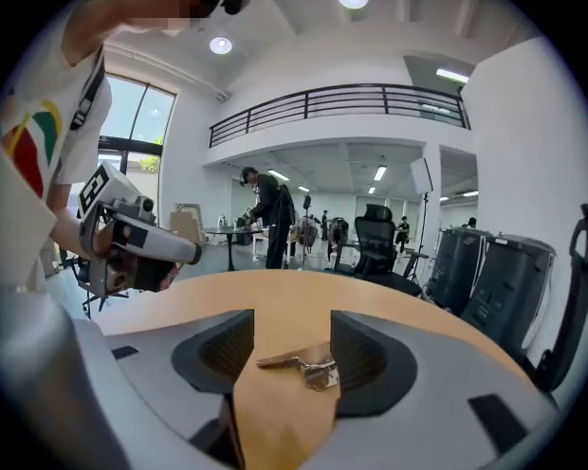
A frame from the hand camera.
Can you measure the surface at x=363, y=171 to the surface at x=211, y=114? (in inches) 192.1 in
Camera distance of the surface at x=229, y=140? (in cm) 301.2 cm
